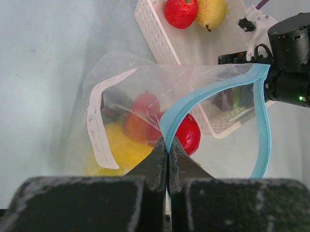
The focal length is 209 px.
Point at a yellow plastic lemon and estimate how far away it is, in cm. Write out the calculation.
Location: (211, 11)
Opposite edges: (197, 15), (225, 15)
Size in the image = 225 - 197 = 28 px
True size ≈ 5.8 cm
Distance = focal length × true size / size in the image = 209 × 5.8 / 28 = 43.3 cm
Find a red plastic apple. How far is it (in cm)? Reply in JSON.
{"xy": [188, 133], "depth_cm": 27.9}
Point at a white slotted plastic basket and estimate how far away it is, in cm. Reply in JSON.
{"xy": [158, 39], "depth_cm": 36.2}
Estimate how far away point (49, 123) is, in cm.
32.3
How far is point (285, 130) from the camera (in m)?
0.551
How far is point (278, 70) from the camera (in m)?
0.286
